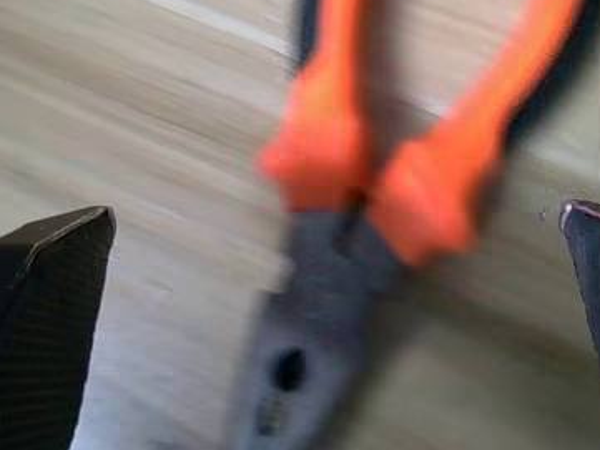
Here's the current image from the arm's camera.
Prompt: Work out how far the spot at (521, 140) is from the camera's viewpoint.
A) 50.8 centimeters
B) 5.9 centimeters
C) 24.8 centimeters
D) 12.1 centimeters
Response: D

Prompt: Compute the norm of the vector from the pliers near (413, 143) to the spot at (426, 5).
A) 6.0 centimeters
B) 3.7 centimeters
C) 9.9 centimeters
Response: B

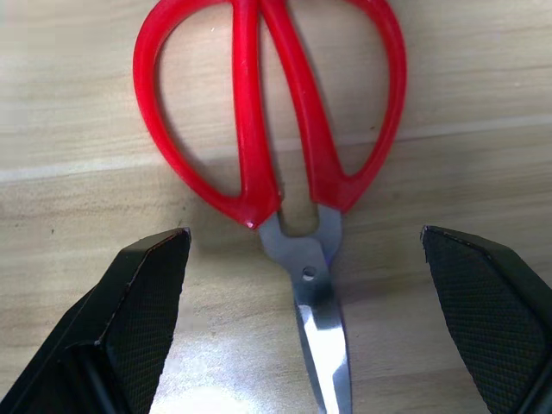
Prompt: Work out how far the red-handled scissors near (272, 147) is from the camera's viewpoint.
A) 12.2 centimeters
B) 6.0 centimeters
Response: A

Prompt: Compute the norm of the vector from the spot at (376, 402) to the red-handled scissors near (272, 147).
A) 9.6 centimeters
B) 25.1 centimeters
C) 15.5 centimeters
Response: A

